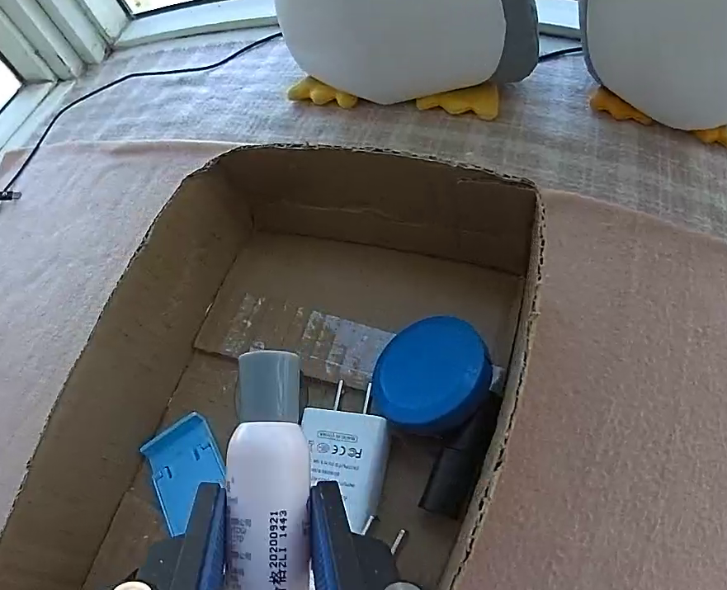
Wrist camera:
Quick sanity check: the point at (172,51) more than 320 mm out from the camera? Reply YES or NO. -> YES
please estimate depth for the point at (399,371) -> 204 mm.
Which is further into the scene, the point at (624,215) or the point at (516,132)? -> The point at (516,132) lies farther out.
what is distance of the point at (573,483) to the camera -> It's about 188 mm away.
